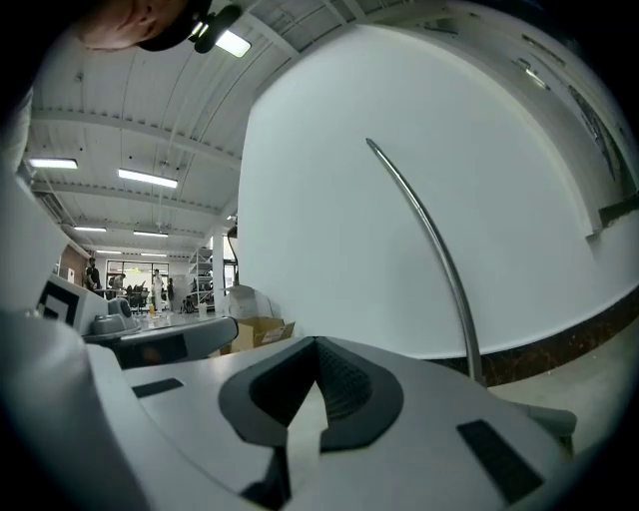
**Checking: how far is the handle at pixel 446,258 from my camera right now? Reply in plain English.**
Roughly 27.1 cm.

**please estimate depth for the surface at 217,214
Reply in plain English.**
About 406.8 cm.

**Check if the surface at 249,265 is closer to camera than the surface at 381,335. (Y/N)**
N

